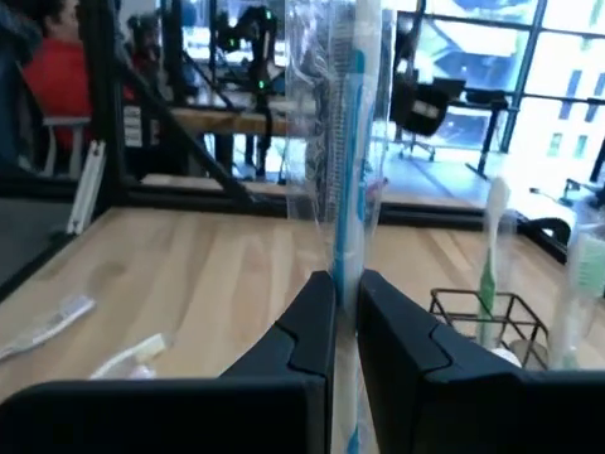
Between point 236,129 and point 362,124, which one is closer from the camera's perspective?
point 362,124

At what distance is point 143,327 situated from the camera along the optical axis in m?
0.414

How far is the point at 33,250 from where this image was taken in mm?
539

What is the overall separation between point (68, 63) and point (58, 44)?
89mm

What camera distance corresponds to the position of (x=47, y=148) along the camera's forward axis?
6.902ft

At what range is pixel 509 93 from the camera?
4.447 m

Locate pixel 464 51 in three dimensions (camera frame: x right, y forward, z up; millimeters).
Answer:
(1777, 4417, 1927)

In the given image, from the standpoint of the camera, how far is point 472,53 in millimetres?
4420

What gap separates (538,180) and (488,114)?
92.1cm

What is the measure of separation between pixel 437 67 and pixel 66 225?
466.8 cm

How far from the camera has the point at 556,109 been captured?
4.452 metres

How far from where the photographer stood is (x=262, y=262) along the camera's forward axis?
0.560 meters

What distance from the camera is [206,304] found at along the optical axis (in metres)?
0.460

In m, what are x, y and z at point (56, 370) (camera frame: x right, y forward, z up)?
(-0.208, 0.351, -0.121)

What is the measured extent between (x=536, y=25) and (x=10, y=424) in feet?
17.444

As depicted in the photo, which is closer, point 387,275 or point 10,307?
point 10,307

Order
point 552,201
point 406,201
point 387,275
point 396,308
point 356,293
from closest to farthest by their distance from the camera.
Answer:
point 396,308
point 356,293
point 387,275
point 406,201
point 552,201
